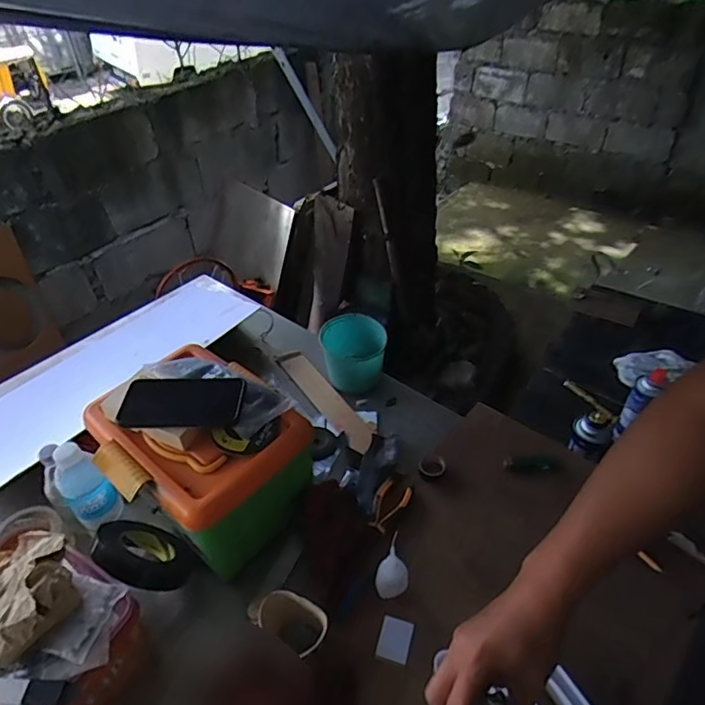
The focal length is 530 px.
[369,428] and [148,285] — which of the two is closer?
[369,428]

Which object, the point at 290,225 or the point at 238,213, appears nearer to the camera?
the point at 290,225

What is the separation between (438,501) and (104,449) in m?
0.483

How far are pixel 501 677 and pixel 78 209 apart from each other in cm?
178.1

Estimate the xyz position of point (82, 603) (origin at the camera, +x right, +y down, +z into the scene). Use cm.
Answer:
(-31.1, 29.0, 61.0)

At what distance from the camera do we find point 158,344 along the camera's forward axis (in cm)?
107.2

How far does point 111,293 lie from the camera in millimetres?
1920

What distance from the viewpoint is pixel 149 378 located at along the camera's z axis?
0.748 meters

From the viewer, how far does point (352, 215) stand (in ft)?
5.778

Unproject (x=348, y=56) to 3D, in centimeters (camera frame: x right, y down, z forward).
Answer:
(-1.0, -83.0, 148.1)

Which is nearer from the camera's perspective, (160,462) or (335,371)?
(160,462)

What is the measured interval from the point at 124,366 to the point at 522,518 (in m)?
0.771

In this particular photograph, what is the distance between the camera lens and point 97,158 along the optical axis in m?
1.700

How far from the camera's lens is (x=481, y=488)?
83.3 centimetres

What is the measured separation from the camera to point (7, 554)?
0.644m

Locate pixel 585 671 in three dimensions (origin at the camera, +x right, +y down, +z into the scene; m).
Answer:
(0.284, 0.390, 0.647)

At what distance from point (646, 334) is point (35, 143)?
1.768m

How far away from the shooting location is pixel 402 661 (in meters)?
0.657

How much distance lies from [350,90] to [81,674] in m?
1.563

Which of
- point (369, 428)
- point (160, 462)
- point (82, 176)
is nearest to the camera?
point (160, 462)

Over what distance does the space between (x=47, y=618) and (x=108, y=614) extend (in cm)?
6.4

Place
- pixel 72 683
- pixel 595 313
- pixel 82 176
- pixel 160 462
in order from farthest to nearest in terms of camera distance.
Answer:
pixel 82 176 → pixel 595 313 → pixel 160 462 → pixel 72 683

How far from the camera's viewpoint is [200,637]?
706 mm
